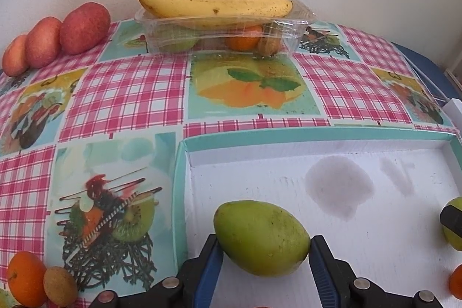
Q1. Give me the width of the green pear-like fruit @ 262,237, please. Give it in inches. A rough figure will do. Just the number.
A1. 2

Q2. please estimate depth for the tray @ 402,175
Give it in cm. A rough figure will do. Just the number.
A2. 18

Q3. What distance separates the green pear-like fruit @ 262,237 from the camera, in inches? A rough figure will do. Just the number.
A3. 4

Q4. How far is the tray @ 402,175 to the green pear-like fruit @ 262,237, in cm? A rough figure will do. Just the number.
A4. 16

